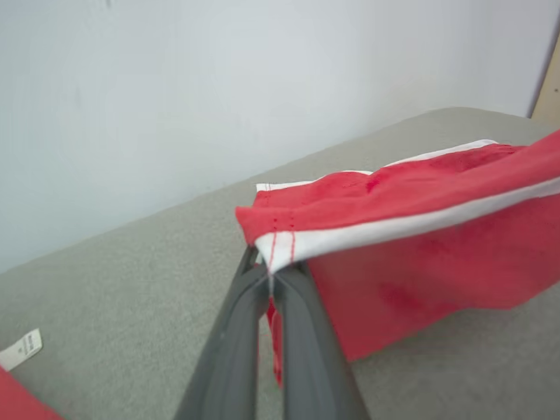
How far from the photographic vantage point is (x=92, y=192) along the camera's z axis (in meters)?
0.424

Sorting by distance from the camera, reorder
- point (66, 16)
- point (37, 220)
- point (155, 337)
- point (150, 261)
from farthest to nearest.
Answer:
1. point (37, 220)
2. point (66, 16)
3. point (150, 261)
4. point (155, 337)

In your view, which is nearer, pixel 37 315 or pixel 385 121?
pixel 37 315

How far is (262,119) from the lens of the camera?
53.1 centimetres

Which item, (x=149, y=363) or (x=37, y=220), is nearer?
(x=149, y=363)

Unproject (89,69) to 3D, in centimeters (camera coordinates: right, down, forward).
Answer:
(-25.9, -19.1, 36.2)

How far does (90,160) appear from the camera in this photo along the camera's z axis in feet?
1.328

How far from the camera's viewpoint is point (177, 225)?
312 millimetres

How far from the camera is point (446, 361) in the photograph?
0.168m

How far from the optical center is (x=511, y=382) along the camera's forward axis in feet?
0.515

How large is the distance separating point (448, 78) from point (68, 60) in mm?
857

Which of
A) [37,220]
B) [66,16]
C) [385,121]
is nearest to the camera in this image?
[66,16]

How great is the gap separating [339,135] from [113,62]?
17.93 inches

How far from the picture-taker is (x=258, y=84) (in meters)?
0.499

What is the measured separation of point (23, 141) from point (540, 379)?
55.9cm

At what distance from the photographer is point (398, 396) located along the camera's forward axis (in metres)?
0.154

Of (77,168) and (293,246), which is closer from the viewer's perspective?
(293,246)

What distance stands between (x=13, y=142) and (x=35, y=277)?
21.3 centimetres

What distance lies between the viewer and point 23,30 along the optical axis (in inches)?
12.21

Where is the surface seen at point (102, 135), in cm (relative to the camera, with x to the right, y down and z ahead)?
(-26.3, -11.0, 40.2)

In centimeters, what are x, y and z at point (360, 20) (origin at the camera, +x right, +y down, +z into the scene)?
(16.0, -37.8, 55.4)

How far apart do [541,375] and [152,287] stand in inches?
10.32
